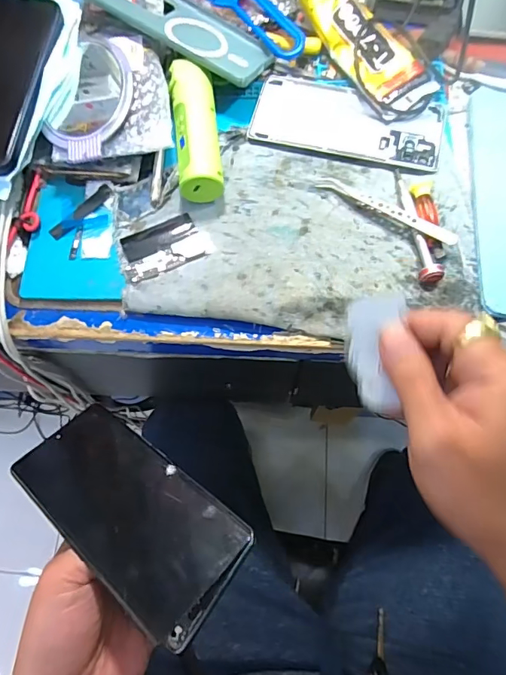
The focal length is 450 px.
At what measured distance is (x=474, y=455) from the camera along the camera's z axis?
204mm

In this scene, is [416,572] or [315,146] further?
[416,572]

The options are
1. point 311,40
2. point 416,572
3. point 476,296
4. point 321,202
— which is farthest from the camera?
point 416,572

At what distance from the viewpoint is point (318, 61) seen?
411 millimetres

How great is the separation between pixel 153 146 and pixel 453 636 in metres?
0.523

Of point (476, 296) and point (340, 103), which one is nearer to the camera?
point (476, 296)

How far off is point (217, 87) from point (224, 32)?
0.059 m

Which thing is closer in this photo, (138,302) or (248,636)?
(138,302)

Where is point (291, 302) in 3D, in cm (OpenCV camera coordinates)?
(2.9, -2.6, 33.6)

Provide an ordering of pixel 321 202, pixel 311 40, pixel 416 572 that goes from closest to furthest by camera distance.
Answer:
pixel 321 202 → pixel 311 40 → pixel 416 572

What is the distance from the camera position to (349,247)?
35.4 cm

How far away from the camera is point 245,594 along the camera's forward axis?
1.499 feet

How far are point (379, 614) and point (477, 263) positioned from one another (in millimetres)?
359

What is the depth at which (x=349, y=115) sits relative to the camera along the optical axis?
39.1cm

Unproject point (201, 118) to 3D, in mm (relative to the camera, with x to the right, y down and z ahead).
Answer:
(-41, -176, 361)

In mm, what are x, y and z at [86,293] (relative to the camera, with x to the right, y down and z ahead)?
(-129, -34, 350)

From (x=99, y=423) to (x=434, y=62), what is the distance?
16.47 inches

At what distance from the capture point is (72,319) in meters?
0.351

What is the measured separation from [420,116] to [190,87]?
197 millimetres

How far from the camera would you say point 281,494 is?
107.2 centimetres

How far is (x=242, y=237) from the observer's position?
360 mm

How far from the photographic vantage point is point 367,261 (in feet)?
1.145

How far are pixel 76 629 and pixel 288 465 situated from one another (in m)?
0.877
